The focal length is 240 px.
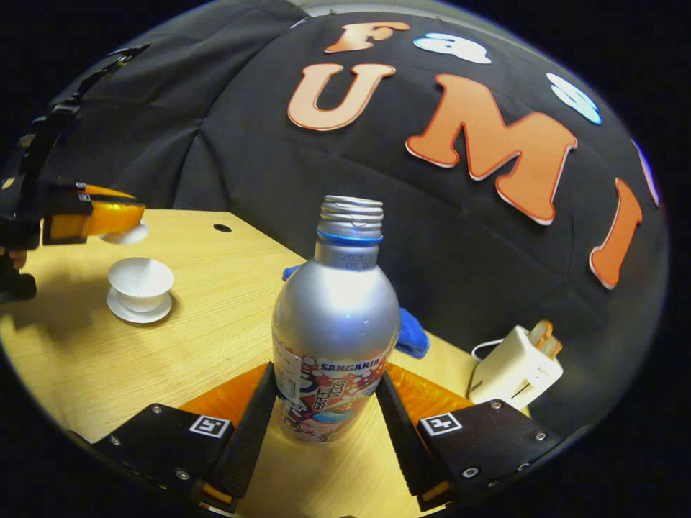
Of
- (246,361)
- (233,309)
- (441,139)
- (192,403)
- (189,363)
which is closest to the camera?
(192,403)

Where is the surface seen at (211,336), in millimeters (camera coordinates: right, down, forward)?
(-174, 116, 251)

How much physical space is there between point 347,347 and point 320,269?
0.121ft

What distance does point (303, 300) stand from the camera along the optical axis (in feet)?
0.29

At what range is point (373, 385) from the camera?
0.355 ft

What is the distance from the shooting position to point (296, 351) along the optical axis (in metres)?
0.09

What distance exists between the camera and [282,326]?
0.09m

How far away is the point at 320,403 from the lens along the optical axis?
0.318ft

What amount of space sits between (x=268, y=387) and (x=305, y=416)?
0.103ft

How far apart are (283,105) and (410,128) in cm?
39.6

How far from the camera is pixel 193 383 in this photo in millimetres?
169

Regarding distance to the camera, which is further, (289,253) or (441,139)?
(289,253)

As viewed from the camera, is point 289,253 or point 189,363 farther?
point 289,253

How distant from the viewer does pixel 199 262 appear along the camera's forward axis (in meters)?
0.40

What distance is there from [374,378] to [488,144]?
0.55 m

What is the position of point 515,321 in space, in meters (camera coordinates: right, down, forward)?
(0.432, 0.170, 0.446)

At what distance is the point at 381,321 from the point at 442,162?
483 millimetres

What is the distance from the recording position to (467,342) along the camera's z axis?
1.729 feet

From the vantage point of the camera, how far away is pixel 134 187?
0.49 metres

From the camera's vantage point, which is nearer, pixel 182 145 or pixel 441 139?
pixel 441 139

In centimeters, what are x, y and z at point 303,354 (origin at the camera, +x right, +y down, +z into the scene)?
(-1.6, 4.4, 8.6)

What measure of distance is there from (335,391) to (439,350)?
0.50 m

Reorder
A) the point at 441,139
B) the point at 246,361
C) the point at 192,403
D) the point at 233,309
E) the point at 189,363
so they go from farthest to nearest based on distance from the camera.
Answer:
the point at 441,139 > the point at 233,309 > the point at 246,361 > the point at 189,363 > the point at 192,403
